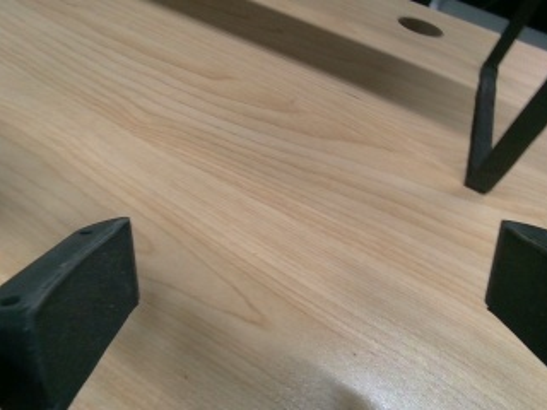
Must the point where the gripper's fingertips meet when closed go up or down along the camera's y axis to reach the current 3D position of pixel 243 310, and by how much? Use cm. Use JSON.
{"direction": "down", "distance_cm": 3.7}

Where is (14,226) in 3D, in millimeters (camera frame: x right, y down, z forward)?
(-113, 9, 162)

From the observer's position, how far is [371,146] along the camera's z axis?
25.1 centimetres

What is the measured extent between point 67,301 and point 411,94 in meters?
0.310

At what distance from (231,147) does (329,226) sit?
0.077 metres

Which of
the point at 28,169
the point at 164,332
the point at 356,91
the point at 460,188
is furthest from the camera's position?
the point at 356,91

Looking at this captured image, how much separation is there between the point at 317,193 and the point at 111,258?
0.143 meters

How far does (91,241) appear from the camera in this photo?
0.077 meters

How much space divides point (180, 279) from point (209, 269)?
1.3 cm

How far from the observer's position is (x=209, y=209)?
0.188m

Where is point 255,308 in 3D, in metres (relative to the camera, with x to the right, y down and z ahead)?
(-0.007, 0.043, 0.155)

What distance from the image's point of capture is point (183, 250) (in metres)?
0.168

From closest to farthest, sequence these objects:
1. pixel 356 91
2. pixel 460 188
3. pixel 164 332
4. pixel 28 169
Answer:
pixel 164 332 → pixel 28 169 → pixel 460 188 → pixel 356 91

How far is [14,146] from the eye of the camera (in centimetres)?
19.6

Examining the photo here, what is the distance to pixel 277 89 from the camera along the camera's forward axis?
0.926 feet

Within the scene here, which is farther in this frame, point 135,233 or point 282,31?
point 282,31

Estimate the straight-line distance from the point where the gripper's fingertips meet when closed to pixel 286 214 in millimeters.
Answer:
83

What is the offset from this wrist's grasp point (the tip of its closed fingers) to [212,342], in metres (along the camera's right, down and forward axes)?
(-0.033, 0.046, 0.029)

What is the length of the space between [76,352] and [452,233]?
0.637ft

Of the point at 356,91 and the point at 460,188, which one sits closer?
the point at 460,188

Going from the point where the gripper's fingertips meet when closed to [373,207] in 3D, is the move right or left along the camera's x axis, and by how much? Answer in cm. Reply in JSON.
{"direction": "right", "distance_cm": 4.6}

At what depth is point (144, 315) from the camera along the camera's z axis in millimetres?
144

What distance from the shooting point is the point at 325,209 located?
7.97 inches

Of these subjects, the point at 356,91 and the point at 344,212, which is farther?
the point at 356,91

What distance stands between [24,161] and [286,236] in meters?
0.138

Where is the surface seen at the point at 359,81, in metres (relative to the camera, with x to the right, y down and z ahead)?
(0.074, -0.106, 0.315)

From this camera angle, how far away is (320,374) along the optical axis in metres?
0.140
